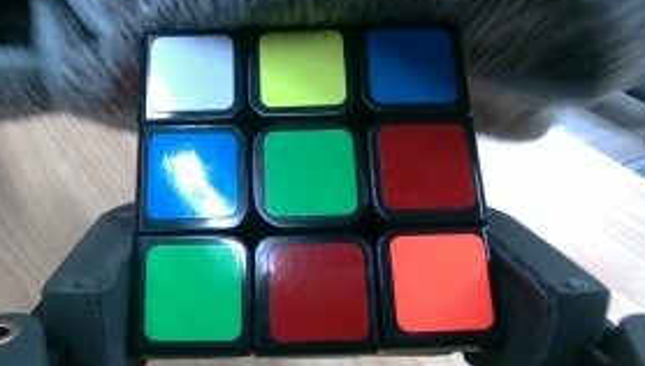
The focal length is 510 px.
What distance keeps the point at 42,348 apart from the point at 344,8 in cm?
7.0

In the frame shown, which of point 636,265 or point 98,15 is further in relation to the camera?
point 636,265

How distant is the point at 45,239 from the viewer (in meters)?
0.185

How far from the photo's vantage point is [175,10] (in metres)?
0.098

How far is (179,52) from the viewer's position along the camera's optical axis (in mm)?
86

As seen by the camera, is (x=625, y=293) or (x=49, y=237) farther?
(x=625, y=293)

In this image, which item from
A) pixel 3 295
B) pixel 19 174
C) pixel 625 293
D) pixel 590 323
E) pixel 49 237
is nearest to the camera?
pixel 590 323

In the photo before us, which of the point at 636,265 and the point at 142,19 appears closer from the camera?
the point at 142,19

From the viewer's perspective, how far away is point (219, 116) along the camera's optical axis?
84mm

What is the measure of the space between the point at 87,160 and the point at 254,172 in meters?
0.184

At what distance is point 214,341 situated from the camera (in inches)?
2.94

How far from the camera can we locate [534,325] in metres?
0.074

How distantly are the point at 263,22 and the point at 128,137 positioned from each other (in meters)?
0.198

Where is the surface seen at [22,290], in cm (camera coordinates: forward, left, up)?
(16.3, 10.5, -3.8)

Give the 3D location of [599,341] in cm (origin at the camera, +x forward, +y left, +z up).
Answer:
(7.3, -3.8, -2.2)

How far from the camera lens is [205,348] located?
75mm

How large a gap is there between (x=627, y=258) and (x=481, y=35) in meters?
0.278

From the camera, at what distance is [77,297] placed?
0.207 ft

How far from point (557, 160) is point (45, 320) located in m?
0.418

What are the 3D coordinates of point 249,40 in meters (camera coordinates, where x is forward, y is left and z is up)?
(0.088, 0.013, 0.025)

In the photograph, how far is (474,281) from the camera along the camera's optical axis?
83mm

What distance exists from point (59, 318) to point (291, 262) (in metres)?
0.035

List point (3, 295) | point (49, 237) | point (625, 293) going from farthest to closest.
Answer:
point (625, 293)
point (49, 237)
point (3, 295)
